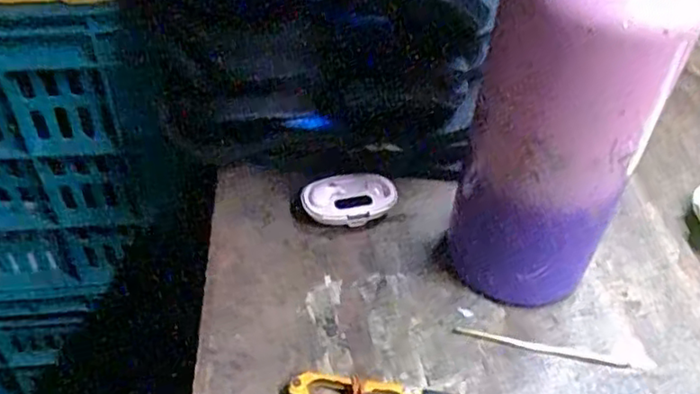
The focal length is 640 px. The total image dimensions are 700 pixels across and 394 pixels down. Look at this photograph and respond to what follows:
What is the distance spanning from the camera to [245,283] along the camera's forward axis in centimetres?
39.4

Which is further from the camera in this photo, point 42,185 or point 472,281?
point 42,185

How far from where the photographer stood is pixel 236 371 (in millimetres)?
348

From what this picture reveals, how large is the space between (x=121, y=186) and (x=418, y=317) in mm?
314

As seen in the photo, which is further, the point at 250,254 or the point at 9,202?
the point at 9,202

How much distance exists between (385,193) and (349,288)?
0.242ft

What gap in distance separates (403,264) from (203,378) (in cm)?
14.1

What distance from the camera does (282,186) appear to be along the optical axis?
1.496ft

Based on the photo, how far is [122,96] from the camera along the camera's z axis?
0.491 m

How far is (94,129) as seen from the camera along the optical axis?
51.7cm

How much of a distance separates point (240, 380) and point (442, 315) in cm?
12.3

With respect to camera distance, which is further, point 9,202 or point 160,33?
point 9,202

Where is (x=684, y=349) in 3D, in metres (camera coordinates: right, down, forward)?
(0.194, 0.088, 0.371)

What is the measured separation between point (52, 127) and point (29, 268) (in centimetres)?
19.1

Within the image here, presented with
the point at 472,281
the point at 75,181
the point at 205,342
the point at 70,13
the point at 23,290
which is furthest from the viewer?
the point at 23,290

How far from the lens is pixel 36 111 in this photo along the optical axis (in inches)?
19.81

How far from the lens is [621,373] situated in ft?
1.172

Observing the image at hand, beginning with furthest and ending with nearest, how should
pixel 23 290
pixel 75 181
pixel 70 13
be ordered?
pixel 23 290, pixel 75 181, pixel 70 13

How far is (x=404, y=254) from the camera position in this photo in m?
0.415

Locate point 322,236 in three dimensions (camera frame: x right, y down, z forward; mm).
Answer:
(-18, 26, 422)

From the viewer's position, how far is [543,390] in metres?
0.348

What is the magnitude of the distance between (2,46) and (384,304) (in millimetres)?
326

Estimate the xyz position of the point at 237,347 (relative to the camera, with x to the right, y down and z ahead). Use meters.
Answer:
(-0.063, 0.084, 0.358)
